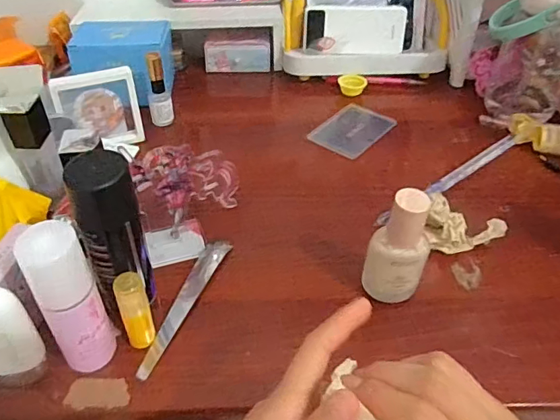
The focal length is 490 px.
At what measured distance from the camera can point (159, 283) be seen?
42.3 cm

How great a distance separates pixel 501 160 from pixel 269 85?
341 mm

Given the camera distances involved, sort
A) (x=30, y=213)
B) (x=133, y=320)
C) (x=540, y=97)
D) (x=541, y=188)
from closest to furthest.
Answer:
(x=133, y=320), (x=30, y=213), (x=541, y=188), (x=540, y=97)

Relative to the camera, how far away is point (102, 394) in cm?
35.6

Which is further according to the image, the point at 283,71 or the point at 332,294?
the point at 283,71

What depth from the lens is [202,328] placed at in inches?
15.42

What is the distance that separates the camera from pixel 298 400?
0.241 m

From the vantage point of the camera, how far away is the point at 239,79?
718mm

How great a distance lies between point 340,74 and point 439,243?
0.314 m

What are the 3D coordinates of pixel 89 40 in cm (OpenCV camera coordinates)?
(-23.8, -21.1, 57.5)

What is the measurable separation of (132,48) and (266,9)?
0.219m

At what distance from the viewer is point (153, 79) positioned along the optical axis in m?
0.556

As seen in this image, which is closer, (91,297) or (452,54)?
(91,297)

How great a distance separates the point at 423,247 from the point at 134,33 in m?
0.440

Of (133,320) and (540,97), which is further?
(540,97)

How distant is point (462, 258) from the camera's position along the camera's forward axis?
0.459 metres

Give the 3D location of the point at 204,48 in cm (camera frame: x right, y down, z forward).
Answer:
(-11.0, -23.3, 67.7)

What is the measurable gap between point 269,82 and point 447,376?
1.852 feet

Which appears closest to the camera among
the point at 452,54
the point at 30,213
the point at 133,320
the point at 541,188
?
the point at 133,320

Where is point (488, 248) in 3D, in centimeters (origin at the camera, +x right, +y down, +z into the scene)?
(19.1, 3.3, 46.6)

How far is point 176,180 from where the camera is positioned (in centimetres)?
40.4

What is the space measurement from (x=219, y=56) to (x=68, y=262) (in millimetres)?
456

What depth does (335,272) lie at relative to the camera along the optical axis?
0.436 meters
